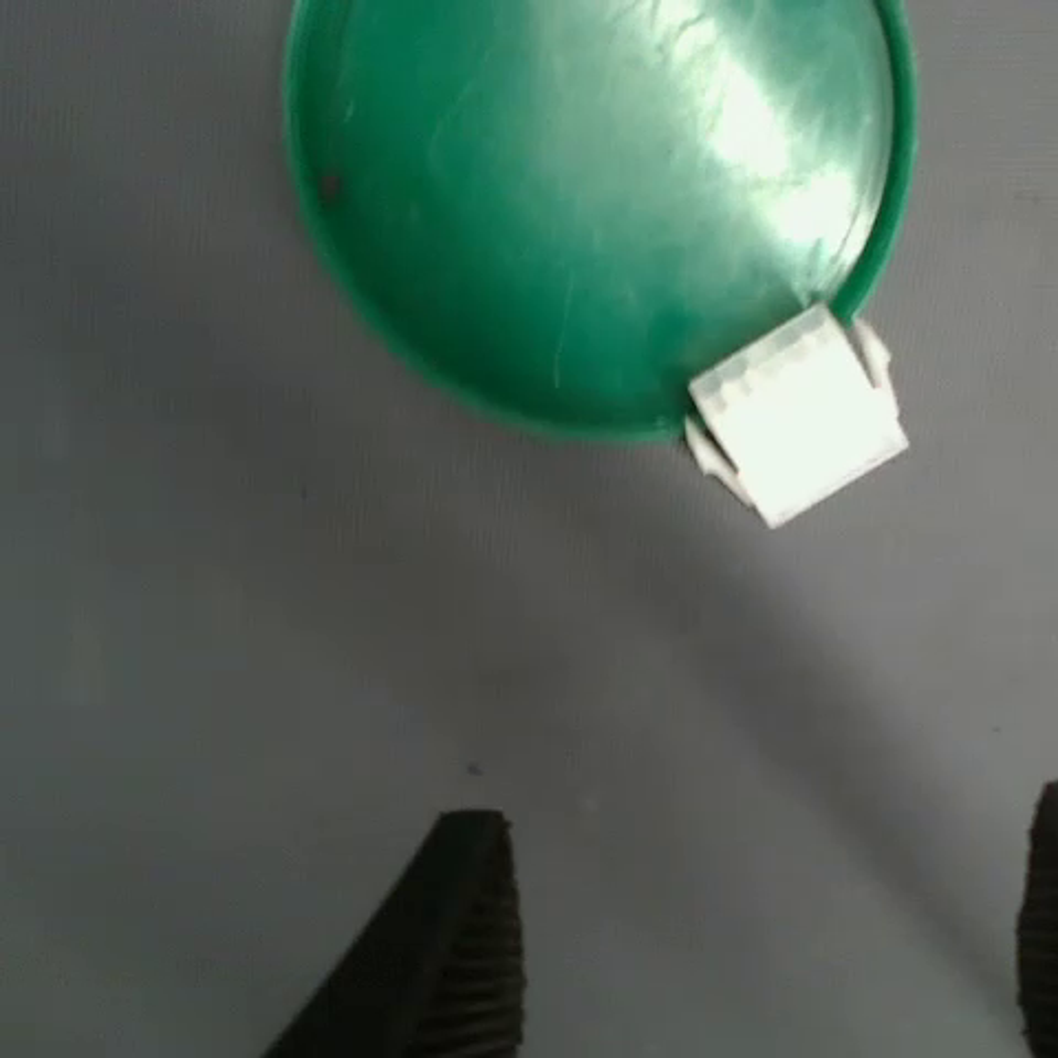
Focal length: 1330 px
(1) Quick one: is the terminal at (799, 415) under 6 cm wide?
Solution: yes
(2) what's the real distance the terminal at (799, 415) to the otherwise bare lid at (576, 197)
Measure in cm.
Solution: About 4.4 cm apart.
